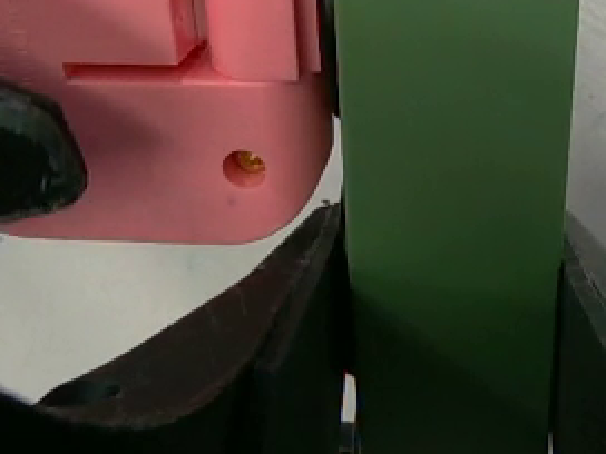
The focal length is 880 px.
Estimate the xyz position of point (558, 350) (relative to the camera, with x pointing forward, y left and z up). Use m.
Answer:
(0.115, -0.034, -0.017)

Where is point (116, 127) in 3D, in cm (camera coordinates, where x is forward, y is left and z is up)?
(11.8, 2.3, 1.3)

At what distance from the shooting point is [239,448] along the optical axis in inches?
2.86

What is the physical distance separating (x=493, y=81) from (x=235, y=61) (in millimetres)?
32

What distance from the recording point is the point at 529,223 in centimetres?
10.8

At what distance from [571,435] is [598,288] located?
0.018m

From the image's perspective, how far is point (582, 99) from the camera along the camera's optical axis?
0.221 m

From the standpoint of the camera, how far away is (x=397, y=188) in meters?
0.109

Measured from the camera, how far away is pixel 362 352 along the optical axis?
0.123 meters

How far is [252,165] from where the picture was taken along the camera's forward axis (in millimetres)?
120

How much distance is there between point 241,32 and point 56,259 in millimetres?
248

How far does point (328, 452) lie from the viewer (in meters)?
0.119

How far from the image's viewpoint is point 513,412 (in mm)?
124

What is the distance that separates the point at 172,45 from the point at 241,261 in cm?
18.2

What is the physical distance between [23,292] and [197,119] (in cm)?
25.3

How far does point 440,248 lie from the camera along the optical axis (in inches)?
4.41

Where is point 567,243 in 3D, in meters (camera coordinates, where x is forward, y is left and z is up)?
(0.120, -0.037, -0.003)

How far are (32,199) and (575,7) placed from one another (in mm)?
64
